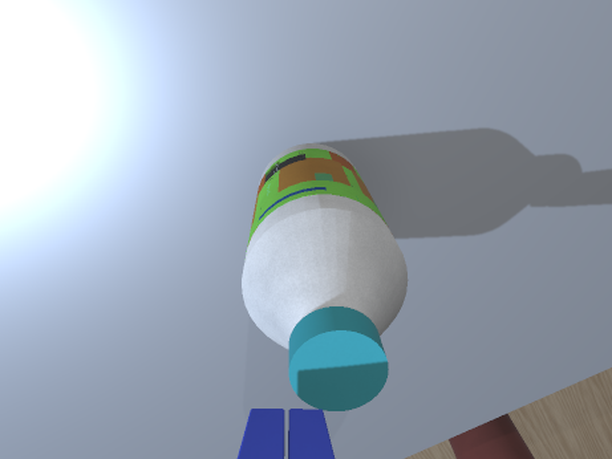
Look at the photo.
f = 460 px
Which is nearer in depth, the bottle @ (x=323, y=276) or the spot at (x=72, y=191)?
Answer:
The bottle @ (x=323, y=276).
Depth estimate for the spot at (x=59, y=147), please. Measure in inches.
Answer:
11.0 inches.
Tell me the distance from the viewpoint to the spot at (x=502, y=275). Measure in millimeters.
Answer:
326 millimeters.
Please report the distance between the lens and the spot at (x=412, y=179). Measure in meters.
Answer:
0.297 meters.
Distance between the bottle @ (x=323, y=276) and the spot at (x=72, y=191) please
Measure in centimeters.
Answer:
20.8 centimeters.
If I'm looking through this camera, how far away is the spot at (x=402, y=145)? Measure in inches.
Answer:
11.3 inches.
